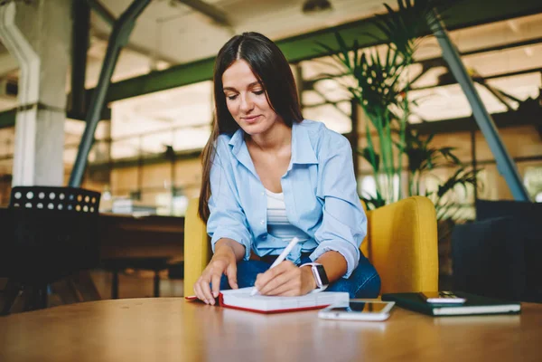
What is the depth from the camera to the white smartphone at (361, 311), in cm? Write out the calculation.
Edges: (320, 310), (391, 310)
Physical span across the line of sight ≈ 12.3 cm
Span in pixels = 391 − 320 = 71 px
Focal length ≈ 480 px
Depth = focal length × physical span ÷ span in pixels = 480 × 12.3 ÷ 71 = 83.2 cm
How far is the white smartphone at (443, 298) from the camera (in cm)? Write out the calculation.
Edges: (423, 297), (464, 297)
Physical span across the line of sight ≈ 7.6 cm
Span in pixels = 464 − 423 = 41 px
Depth = focal length × physical span ÷ span in pixels = 480 × 7.6 ÷ 41 = 89.0 cm
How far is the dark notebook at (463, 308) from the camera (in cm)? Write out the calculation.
Edges: (394, 303), (521, 304)
Physical span across the line of sight ≈ 23.1 cm
Span in pixels = √((521 − 394)² + (304 − 303)²) = 127 px
Depth = focal length × physical span ÷ span in pixels = 480 × 23.1 ÷ 127 = 87.3 cm
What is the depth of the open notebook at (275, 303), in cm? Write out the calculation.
Edges: (218, 297), (346, 303)
Physical span across the line of sight ≈ 25.6 cm
Span in pixels = √((346 − 218)² + (303 − 297)²) = 128 px
Depth = focal length × physical span ÷ span in pixels = 480 × 25.6 ÷ 128 = 96.0 cm
